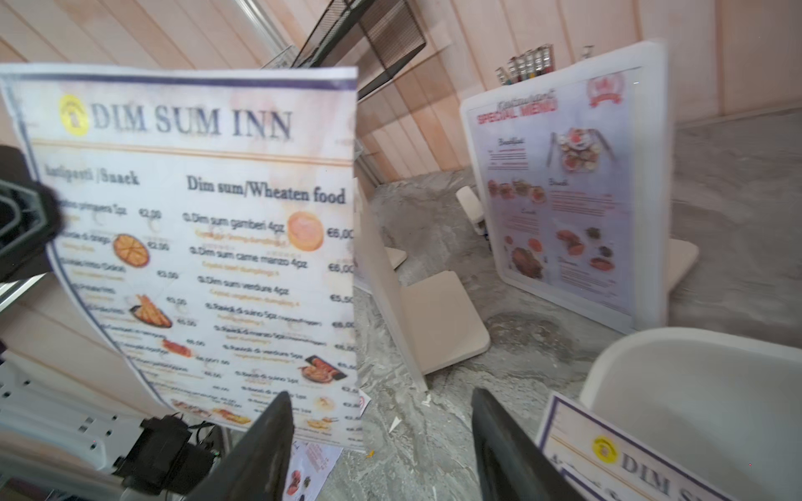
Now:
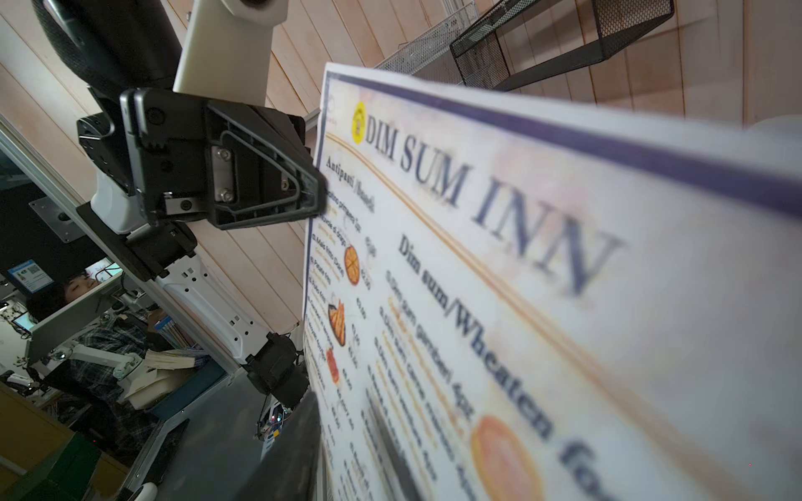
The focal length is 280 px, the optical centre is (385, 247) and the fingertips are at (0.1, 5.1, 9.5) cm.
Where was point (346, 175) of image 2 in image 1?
[77, 173]
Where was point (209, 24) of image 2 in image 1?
out of view
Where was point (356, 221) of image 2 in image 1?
[115, 207]
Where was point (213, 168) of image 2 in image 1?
out of view
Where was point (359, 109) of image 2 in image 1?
[68, 102]
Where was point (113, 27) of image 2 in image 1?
out of view
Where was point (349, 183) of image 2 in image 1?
[85, 177]
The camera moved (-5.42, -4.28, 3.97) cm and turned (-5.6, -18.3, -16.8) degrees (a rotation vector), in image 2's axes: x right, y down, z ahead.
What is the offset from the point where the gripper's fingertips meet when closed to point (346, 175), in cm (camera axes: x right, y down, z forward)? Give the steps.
In image 1: (77, 173)
Lens distortion: small
Corrected for the turn = (77, 173) rotated by (5.6, 18.3, 16.8) degrees = (248, 104)
Shift in x = 248 - 346 = -98 px
Pixels from centre = 248 - 385 = -137 px
Depth = (focal length * move right - pixels from centre * move ahead) / shift = (280 * (-5.42) - (-137) * 3.97) / (-98) = (-1517.6 - (-543.89)) / (-98) = -973.71 / (-98) = 9.9 cm
Right of the camera ≈ -1.4 cm
Down from the camera ≈ -2.4 cm
From the fingertips = (right, down, depth) - fingertips = (-1.4, -2.4, 9.9) - (0.1, 5.1, 9.5) = (-1.5, -7.5, 0.4) cm
If I closed now, would that point be between the fingertips? no
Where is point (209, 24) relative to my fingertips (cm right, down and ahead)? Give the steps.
In image 1: out of view, so can't triangulate
Depth ≈ 14.3 cm
Right of the camera ≈ -9.0 cm
Down from the camera ≈ -10.6 cm
From the fingertips = (right, down, depth) - fingertips = (-9.0, -10.6, 14.3) - (0.1, 5.1, 9.5) = (-9.1, -15.7, 4.8) cm
If I closed now, would that point be between the fingertips? no
